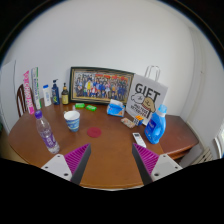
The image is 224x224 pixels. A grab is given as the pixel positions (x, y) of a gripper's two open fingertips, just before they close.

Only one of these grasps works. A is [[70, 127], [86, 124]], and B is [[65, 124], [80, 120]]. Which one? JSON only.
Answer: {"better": "B", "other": "misses"}

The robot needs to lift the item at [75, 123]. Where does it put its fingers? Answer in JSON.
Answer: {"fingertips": [[65, 124], [80, 121]]}

